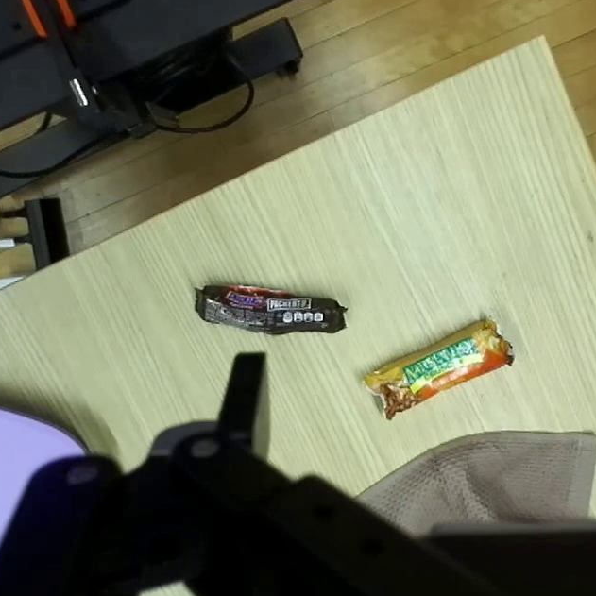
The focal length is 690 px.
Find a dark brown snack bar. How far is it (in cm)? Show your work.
Location: (271, 309)
Edges: (195, 299), (346, 323)
Size in the image = √((346 - 195)² + (323 - 299)²) = 153 px
Actual size ≈ 12.8 cm
Distance from the camera = focal length × actual size / size in the image = 690 × 12.8 / 153 = 57.7 cm
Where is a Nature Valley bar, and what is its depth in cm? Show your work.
Location: (441, 369)
Edges: (376, 396), (504, 338)
Size in the image = √((504 - 376)² + (396 - 338)²) = 141 px
Actual size ≈ 12.1 cm
Distance from the camera = focal length × actual size / size in the image = 690 × 12.1 / 141 = 59.2 cm
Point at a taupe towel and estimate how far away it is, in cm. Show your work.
Location: (526, 474)
Edges: (369, 486), (594, 477)
Size in the image = √((594 - 369)² + (486 - 477)²) = 225 px
Actual size ≈ 20.8 cm
Distance from the camera = focal length × actual size / size in the image = 690 × 20.8 / 225 = 63.8 cm
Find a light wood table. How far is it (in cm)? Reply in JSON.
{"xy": [433, 182], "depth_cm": 59.1}
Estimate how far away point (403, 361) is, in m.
0.602
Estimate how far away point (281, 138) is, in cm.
131.0
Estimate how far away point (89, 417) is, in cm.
61.2
